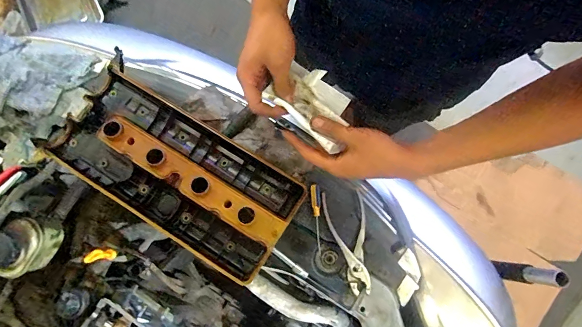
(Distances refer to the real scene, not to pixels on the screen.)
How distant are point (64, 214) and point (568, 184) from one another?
1.792 meters

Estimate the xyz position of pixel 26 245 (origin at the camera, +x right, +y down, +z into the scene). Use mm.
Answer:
(-507, 157, 695)

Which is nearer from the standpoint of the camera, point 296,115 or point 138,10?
point 296,115

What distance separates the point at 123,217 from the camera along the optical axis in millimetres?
1008

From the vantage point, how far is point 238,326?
3.258 ft

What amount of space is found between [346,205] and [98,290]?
56.0cm

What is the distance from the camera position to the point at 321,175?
707 mm

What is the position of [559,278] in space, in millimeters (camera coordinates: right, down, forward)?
(525, 225, 711)

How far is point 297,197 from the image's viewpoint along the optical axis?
63.3 centimetres

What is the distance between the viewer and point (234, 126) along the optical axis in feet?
2.345

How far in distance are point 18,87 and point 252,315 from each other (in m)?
0.803

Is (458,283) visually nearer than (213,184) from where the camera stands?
No

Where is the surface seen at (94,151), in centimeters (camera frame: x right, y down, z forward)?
(-35.9, -2.2, 66.4)

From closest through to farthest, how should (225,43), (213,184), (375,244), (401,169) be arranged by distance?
(401,169) < (213,184) < (375,244) < (225,43)

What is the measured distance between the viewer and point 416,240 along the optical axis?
75.7cm

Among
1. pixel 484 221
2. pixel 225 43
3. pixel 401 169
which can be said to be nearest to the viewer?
pixel 401 169

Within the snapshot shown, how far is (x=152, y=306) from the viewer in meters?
0.850

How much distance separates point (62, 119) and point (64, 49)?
167 millimetres

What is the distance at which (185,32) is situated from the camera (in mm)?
1582

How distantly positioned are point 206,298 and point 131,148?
0.585 meters

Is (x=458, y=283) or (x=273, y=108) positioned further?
(x=458, y=283)

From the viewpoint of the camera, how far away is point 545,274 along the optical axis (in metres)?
0.758

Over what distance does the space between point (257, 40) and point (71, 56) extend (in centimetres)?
52.2
